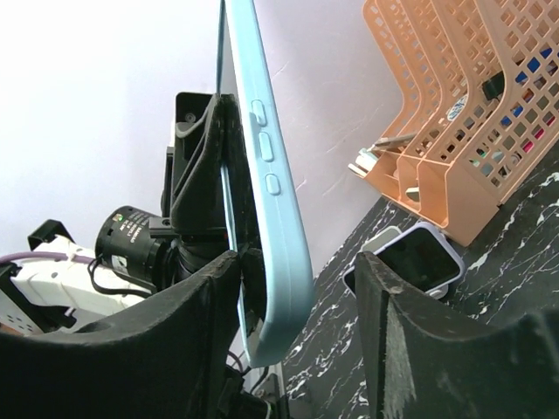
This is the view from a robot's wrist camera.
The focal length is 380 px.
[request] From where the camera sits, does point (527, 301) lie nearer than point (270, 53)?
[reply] yes
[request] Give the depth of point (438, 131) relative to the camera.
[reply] Looks like 584mm.
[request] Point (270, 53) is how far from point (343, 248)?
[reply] Around 423mm, point to point.
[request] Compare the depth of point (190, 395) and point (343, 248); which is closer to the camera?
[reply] The nearer one is point (190, 395).
